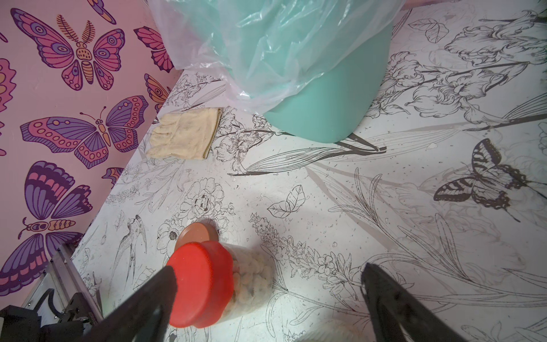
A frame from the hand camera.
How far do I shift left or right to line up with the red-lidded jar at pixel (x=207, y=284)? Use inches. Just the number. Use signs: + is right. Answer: -2.1
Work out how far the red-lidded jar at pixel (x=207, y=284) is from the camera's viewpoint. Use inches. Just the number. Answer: 6.5
